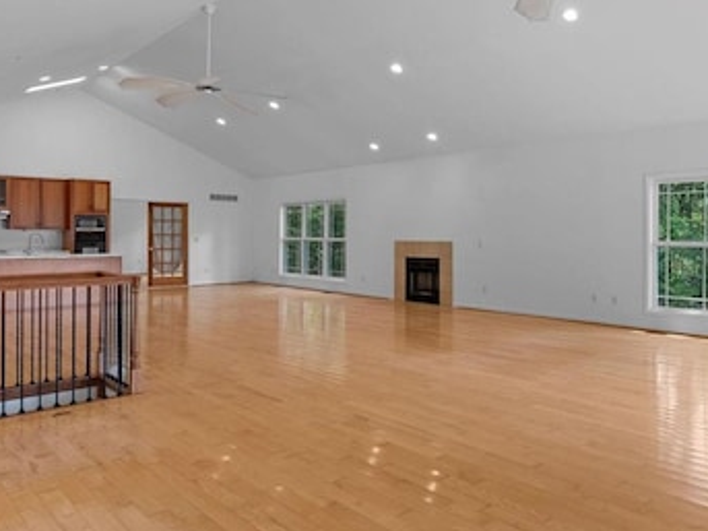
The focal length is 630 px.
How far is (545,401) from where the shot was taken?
4.52 m

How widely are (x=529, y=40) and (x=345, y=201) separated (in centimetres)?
662

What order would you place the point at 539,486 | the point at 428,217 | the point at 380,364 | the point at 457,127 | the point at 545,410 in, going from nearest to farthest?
the point at 539,486 < the point at 545,410 < the point at 380,364 < the point at 457,127 < the point at 428,217

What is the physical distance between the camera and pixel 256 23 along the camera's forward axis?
7.75m

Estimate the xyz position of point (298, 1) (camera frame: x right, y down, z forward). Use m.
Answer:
(-0.59, -2.95, 6.99)

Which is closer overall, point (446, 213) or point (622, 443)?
point (622, 443)

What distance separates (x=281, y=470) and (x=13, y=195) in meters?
10.5

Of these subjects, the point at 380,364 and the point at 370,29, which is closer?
the point at 380,364

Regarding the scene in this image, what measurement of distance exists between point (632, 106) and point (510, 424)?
4717mm

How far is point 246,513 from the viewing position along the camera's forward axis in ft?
9.48

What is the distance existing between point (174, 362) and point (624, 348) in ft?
14.7

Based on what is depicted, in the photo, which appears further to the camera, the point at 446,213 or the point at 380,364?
the point at 446,213

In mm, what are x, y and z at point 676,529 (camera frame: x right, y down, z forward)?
(1348, 1101, 2551)

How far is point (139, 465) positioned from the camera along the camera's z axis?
11.6 ft

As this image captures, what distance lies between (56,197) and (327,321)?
6.53 meters

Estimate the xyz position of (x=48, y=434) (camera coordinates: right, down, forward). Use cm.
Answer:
(-179, 100, 412)

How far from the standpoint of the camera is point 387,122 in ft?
31.7

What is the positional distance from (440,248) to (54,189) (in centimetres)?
722

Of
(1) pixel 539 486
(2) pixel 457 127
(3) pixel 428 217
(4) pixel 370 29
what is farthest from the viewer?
(3) pixel 428 217

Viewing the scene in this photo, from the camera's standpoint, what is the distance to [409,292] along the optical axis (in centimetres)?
1118

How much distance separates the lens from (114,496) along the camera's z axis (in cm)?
314

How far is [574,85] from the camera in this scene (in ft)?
22.8

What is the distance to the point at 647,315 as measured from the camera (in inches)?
296
